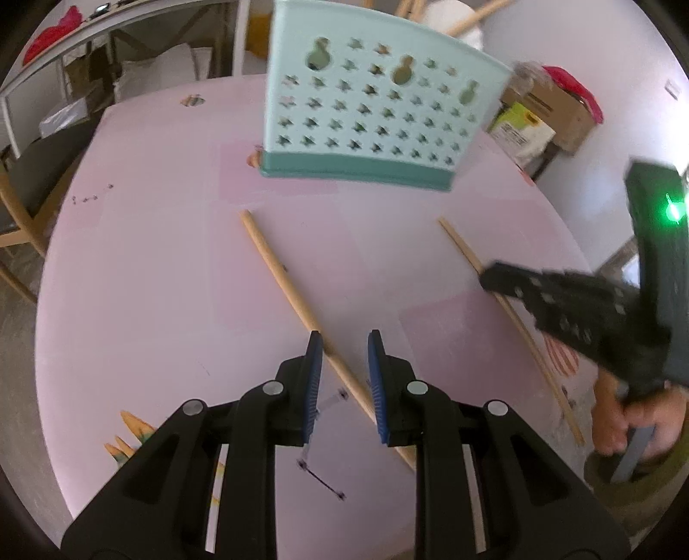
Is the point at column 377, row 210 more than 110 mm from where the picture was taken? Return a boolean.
True
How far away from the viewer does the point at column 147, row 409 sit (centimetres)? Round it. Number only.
9
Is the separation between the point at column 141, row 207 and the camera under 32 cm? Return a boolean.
True
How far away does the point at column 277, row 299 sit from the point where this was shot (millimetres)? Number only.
145
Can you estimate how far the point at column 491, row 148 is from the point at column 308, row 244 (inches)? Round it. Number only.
15
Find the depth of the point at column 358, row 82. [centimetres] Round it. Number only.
15
